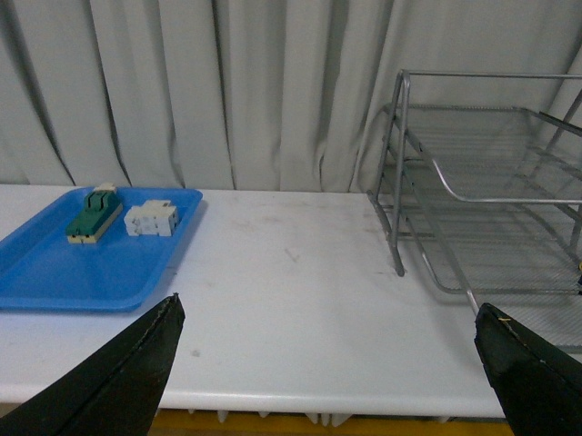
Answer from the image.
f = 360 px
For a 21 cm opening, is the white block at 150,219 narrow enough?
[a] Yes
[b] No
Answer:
[a]
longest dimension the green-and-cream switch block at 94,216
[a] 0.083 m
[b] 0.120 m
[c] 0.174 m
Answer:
[b]
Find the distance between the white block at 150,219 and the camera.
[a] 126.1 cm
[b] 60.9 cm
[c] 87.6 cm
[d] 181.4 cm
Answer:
[b]
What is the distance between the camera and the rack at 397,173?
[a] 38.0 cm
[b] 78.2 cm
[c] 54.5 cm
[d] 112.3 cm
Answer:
[c]
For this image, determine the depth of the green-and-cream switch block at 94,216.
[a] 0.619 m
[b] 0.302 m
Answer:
[a]
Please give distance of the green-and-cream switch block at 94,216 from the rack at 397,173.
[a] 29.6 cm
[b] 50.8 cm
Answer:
[b]
